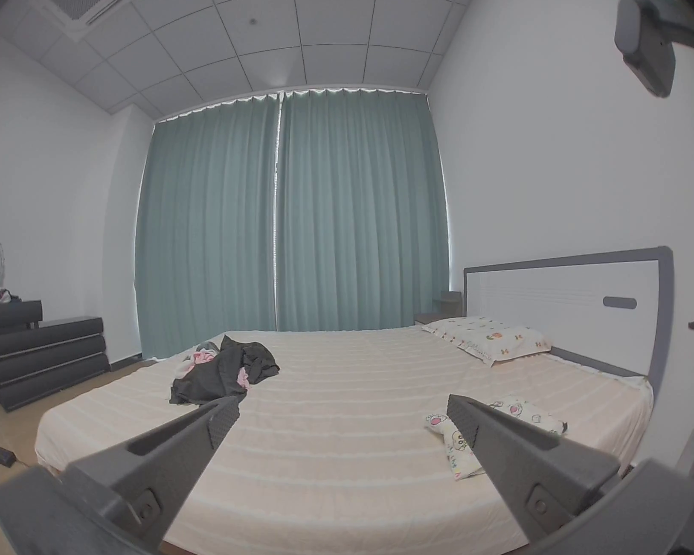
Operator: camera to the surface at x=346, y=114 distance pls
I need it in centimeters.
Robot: 203.2 cm
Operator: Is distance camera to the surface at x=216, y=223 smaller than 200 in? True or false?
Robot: True
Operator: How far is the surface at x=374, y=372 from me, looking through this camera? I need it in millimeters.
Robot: 835 mm
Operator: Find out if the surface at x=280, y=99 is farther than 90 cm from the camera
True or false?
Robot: True
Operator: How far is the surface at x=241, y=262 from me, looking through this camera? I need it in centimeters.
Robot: 192.1 cm
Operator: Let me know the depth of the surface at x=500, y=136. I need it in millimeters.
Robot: 1141 mm
